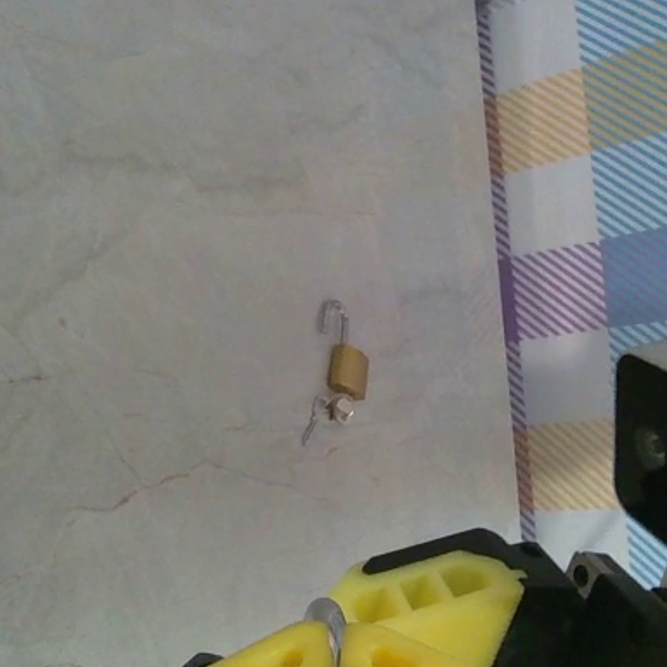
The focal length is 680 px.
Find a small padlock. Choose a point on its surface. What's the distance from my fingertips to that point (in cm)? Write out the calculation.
Where the fingertips would meet: pixel (337, 663), depth ≈ 9.3 cm
Small padlock: pixel (347, 378), depth ≈ 36.6 cm
Forward = object depth − fingertip depth = 36.6 − 9.3 = 27.3 cm
Right of the fingertips ≈ 0.8 cm
Down from the fingertips ≈ -5.0 cm
Total distance = √(forward² + right² + down²) = √(27.3² + 0.8² + (-5.0)²) = 27.8 cm
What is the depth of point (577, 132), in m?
0.677
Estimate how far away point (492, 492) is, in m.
0.566
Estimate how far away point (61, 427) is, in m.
0.226
